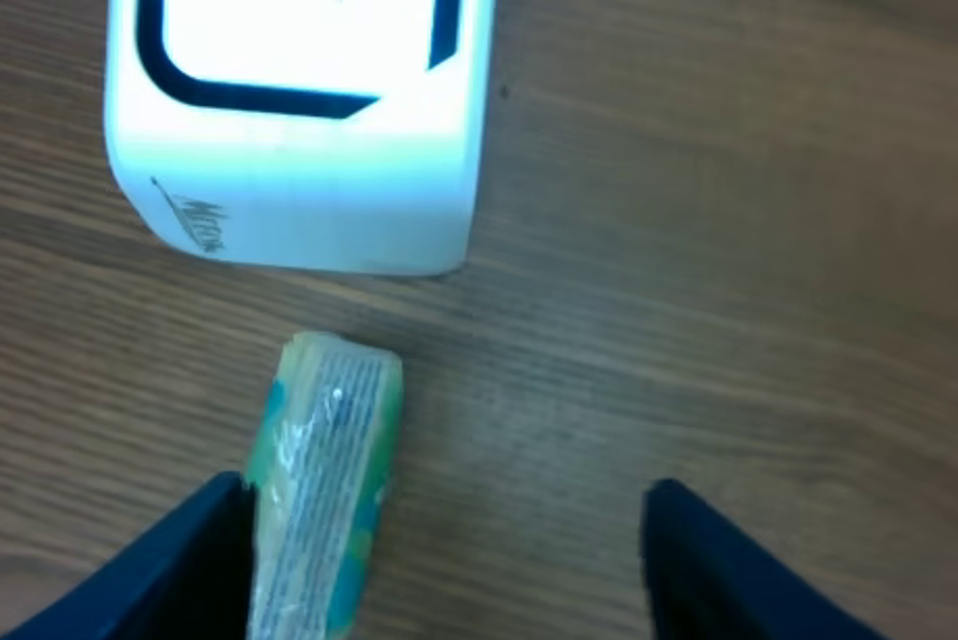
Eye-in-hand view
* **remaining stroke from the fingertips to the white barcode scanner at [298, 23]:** 0.088 meters.
